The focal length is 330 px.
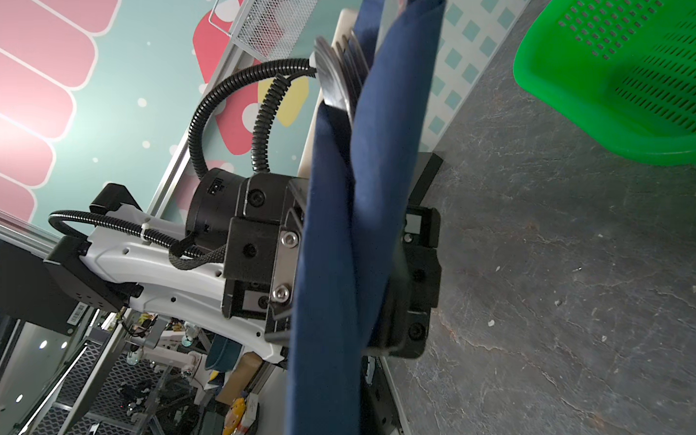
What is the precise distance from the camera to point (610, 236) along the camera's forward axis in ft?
0.983

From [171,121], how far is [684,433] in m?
0.749

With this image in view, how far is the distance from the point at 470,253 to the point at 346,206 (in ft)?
1.305

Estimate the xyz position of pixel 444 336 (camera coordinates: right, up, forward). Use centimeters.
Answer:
(11.8, -13.5, 41.5)

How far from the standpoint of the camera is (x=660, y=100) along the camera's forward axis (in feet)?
1.004

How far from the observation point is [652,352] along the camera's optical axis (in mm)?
244

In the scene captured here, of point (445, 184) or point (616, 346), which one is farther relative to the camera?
point (445, 184)

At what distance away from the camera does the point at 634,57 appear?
0.343m

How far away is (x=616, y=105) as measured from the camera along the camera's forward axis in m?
0.342

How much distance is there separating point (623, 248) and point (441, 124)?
1.586 feet

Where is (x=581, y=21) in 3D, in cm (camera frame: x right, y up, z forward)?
(24.9, 19.6, 34.6)

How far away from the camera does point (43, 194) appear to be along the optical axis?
62.9 cm

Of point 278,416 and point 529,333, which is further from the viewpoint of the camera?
point 529,333

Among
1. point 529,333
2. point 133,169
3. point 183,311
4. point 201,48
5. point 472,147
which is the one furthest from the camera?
point 133,169

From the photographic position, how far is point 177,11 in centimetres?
55.9

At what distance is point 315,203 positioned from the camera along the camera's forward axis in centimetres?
7.5

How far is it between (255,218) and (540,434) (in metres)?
0.291

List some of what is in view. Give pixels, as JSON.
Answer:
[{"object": "utensils", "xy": [338, 75]}]
